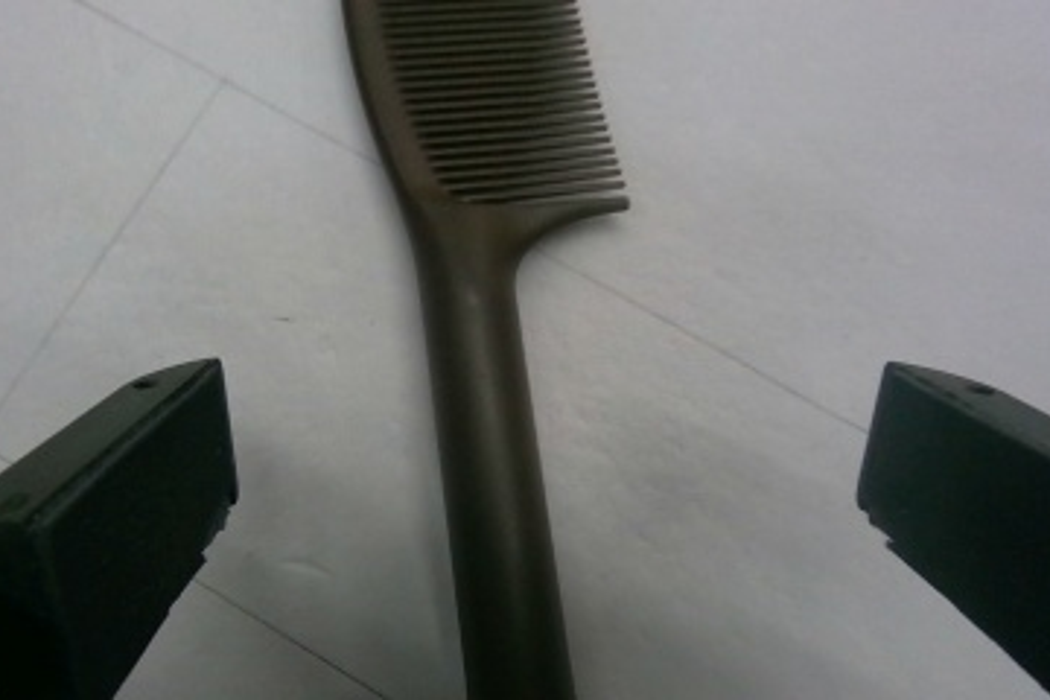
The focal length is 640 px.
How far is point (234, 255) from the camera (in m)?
0.13
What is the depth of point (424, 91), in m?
0.13
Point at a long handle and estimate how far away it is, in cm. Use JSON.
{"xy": [514, 648], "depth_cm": 11.4}
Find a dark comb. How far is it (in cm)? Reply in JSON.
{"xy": [471, 65], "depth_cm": 13.6}
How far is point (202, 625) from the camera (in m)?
0.12
